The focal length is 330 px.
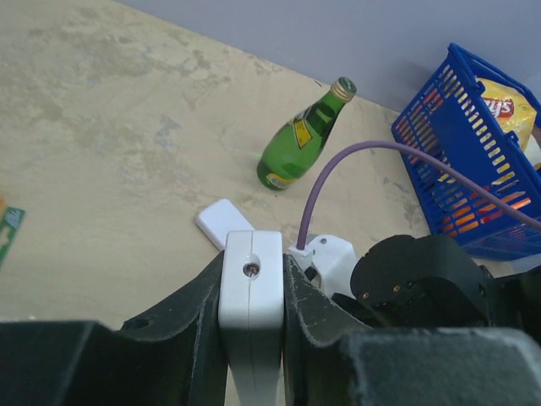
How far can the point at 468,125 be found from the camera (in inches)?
22.88

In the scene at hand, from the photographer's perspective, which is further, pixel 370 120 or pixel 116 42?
pixel 370 120

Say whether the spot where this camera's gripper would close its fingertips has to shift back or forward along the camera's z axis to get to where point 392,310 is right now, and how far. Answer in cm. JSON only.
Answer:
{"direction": "forward", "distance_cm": 5.2}

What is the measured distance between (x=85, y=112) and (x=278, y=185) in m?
0.268

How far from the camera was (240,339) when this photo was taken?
0.101 m

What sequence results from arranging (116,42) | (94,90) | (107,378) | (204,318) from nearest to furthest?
1. (107,378)
2. (204,318)
3. (94,90)
4. (116,42)

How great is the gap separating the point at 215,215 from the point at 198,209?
29 millimetres

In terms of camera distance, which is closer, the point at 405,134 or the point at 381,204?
the point at 381,204

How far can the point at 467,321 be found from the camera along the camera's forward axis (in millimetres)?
196

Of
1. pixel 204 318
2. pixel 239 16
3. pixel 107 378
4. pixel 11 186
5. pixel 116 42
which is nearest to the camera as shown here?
pixel 107 378

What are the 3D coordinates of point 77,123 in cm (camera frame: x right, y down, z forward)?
(-24.2, -9.9, 39.7)

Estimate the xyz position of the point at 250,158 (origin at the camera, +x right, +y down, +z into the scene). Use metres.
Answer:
(-0.039, -0.072, 0.508)

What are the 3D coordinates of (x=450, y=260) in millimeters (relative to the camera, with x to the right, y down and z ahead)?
(102, 32, 190)

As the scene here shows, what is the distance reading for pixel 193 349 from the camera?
0.069m

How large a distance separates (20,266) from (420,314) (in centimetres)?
33.6

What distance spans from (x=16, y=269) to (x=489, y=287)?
0.385m

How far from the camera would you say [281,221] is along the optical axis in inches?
18.66

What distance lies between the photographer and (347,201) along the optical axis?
56.7cm

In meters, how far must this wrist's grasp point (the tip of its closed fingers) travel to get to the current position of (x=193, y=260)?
0.251

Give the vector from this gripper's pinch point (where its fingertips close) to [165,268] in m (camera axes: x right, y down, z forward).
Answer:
(-0.113, 0.044, 0.212)

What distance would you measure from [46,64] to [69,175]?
173 mm

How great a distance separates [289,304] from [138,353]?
0.169ft

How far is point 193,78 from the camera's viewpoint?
1.770ft

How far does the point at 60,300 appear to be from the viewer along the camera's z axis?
0.299 meters

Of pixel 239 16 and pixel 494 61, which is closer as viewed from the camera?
pixel 239 16

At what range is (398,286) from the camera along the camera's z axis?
194 millimetres

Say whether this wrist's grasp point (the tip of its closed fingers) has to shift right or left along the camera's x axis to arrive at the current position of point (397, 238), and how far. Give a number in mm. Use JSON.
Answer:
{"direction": "right", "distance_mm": 90}
